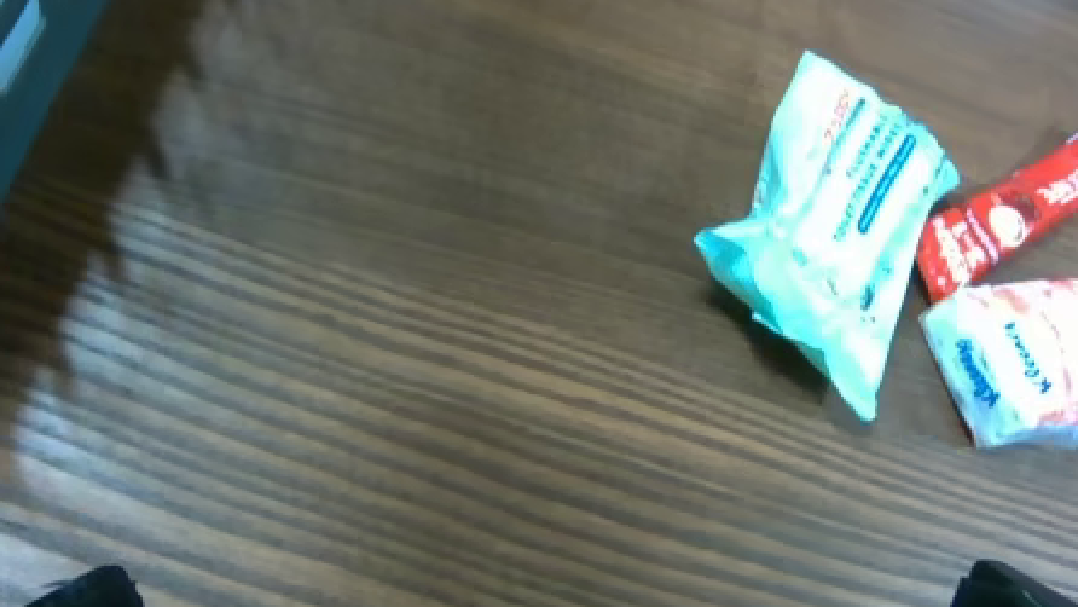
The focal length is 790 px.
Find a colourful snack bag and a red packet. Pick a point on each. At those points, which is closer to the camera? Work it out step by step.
Colourful snack bag: at (1059, 378), depth ≈ 26.5 cm
Red packet: at (972, 235), depth ≈ 30.9 cm
Depths: 26.5 < 30.9
Answer: colourful snack bag
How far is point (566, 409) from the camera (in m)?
0.249
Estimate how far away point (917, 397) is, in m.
0.285
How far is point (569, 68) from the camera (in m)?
0.306
